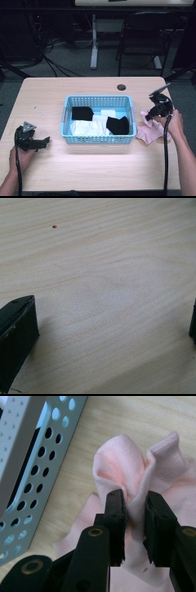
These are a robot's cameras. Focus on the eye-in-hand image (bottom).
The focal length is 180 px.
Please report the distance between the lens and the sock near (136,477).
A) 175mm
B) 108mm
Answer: B) 108mm
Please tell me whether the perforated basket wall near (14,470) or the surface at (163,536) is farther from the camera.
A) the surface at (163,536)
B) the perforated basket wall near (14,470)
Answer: B) the perforated basket wall near (14,470)
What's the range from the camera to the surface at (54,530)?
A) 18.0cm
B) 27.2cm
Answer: A) 18.0cm
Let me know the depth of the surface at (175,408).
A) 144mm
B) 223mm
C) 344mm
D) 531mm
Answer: A) 144mm
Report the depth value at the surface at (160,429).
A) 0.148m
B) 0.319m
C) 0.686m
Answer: A) 0.148m
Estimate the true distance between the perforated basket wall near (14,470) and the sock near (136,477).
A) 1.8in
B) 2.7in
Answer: B) 2.7in
